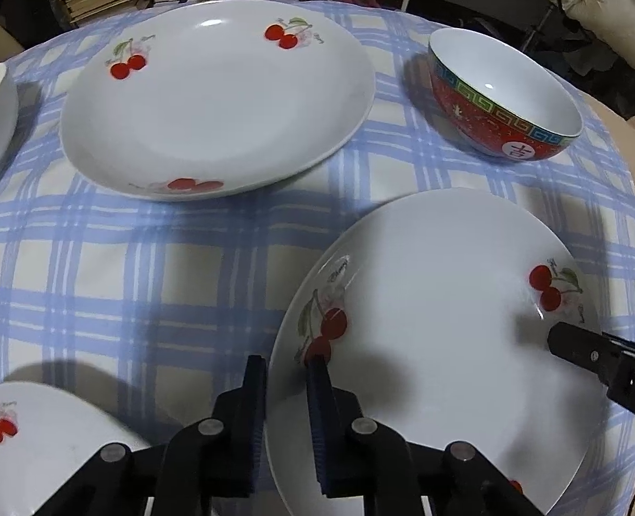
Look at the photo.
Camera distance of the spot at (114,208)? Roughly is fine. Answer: about 0.14 m
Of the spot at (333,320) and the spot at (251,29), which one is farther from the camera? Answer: the spot at (251,29)
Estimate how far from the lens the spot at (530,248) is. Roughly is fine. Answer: about 0.15 m
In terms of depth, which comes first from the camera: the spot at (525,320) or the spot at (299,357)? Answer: the spot at (299,357)
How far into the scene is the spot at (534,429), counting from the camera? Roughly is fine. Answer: about 0.13 m
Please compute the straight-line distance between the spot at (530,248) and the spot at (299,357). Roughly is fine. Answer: about 0.13 m
